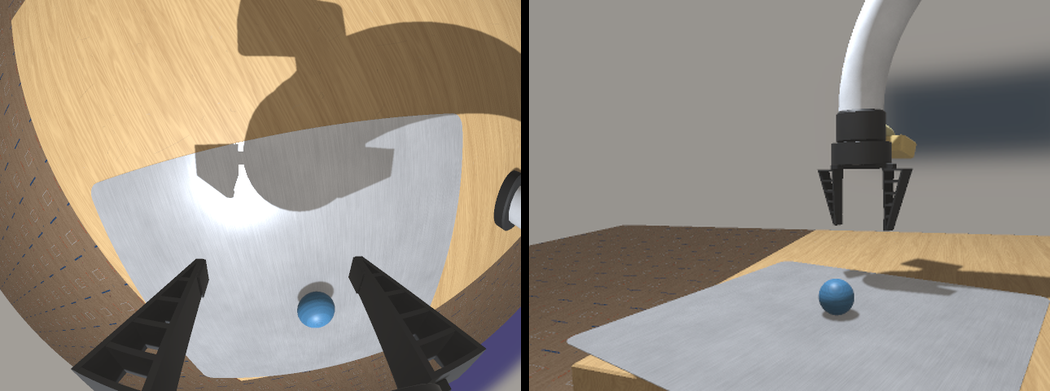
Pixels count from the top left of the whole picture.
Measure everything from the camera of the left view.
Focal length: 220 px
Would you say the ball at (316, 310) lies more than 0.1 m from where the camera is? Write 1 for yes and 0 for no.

1

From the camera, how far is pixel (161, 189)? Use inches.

7.2

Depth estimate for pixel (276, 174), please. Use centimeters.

17.8

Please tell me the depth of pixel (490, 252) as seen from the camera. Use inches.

8.6

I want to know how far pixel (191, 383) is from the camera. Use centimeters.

166.8

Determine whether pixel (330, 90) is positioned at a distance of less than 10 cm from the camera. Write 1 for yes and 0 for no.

0

